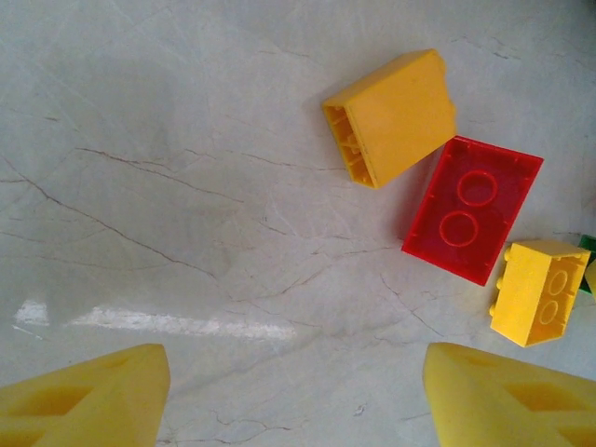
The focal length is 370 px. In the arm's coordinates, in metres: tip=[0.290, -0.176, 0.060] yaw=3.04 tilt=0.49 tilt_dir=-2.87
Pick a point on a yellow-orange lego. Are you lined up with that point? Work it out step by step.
Yellow-orange lego: at (394, 115)
Where the gripper would land: (241, 294)
Offset right in the picture ≈ 0.048 m
Offset up in the picture ≈ 0.060 m
Picture right, in the arm's axes = (cos(yaw), sin(yaw)) = (cos(3.04), sin(3.04)) = (-0.995, 0.101)
Picture up, in the arm's axes = (-sin(yaw), cos(yaw)) = (-0.101, -0.995)
Move = offset right × picture right + offset up × picture up = 0.048 × (-0.995, 0.101) + 0.060 × (-0.101, -0.995) = (-0.054, -0.055) m
New position = tip + move = (0.290, -0.176) + (-0.054, -0.055) = (0.236, -0.231) m
Length of the move = √((-0.054)² + (-0.055)²) = 0.077 m
Lined up (within 0.02 m)? 0.077 ≥ 0.02, so no
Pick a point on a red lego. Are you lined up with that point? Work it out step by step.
Red lego: at (480, 182)
Where the gripper would land: (241, 294)
Offset right in the picture ≈ 0.084 m
Offset up in the picture ≈ 0.037 m
Picture right, in the arm's axes = (cos(yaw), sin(yaw)) = (cos(3.04), sin(3.04)) = (-0.995, 0.101)
Picture up, in the arm's axes = (-sin(yaw), cos(yaw)) = (-0.101, -0.995)
Move = offset right × picture right + offset up × picture up = 0.084 × (-0.995, 0.101) + 0.037 × (-0.101, -0.995) = (-0.087, -0.028) m
New position = tip + move = (0.290, -0.176) + (-0.087, -0.028) = (0.203, -0.204) m
Length of the move = √((-0.087)² + (-0.028)²) = 0.091 m
Lined up (within 0.02 m)? 0.091 ≥ 0.02, so no
